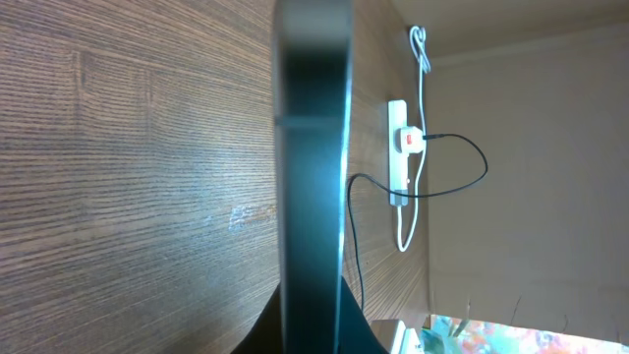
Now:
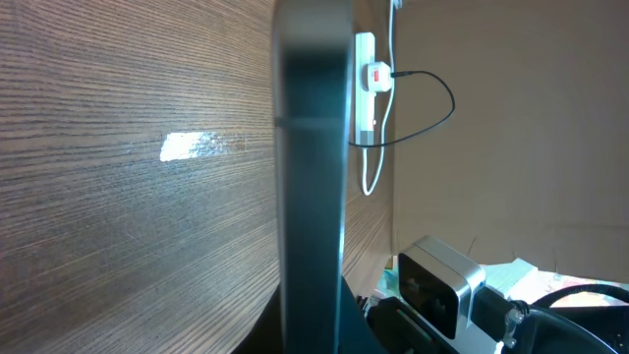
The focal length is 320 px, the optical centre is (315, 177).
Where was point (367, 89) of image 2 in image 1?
[400, 151]
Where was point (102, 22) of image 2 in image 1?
[198, 124]
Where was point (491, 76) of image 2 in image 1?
[523, 134]
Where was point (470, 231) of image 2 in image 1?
[513, 292]
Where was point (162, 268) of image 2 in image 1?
[225, 321]
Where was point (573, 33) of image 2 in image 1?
[604, 94]
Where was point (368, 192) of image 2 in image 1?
[403, 248]
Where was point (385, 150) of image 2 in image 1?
[419, 209]
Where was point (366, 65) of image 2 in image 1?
[398, 129]
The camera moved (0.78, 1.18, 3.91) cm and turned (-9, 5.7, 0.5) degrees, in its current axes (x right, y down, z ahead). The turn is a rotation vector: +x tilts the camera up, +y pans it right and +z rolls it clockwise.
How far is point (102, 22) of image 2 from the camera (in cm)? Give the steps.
In image 1: (198, 124)
Lens distortion: small
Corrected for the turn = (198, 124) rotated by (9, -5.7, -0.5) degrees = (154, 68)
Shift in x = 154 - 102 = 52 px
Pixels from centre = 154 - 315 = -161 px
Depth = (focal length * move right - pixels from centre * move ahead) / shift = (320 * 0.78 - (-161) * 3.91) / 52 = (249.6 - (-629.51)) / 52 = 879.11 / 52 = 16.9 cm
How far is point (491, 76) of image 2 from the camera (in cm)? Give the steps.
In image 1: (523, 134)
Lens distortion: small
Corrected for the turn = (523, 134) rotated by (9, -5.7, -0.5) degrees = (486, 84)
Shift in y = 84 - 76 = 8 px, too small to triangulate
Depth by eye ≈ 81.9 cm
